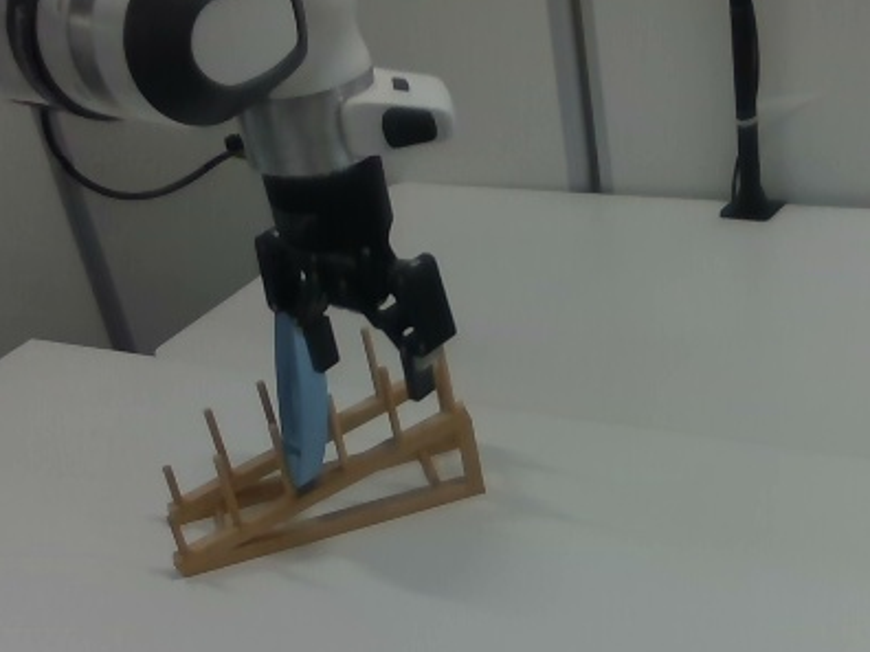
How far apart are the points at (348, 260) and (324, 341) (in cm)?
10.0
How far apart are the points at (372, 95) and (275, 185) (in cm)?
8.6
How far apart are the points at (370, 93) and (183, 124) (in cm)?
12.7
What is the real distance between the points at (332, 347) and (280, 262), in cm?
7.7
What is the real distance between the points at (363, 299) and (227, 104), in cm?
17.9
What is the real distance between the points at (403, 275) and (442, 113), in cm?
10.1
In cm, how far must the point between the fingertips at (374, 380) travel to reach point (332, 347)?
4.6
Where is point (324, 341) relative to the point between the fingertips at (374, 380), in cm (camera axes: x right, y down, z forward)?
-3.7, -2.9, 1.1
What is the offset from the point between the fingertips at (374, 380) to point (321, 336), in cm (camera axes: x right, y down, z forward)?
-3.8, -3.2, 0.9
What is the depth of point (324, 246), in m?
0.831
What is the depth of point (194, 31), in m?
0.676
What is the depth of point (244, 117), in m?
0.789
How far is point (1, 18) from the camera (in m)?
0.718
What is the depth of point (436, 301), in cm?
85.4
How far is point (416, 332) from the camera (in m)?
0.854
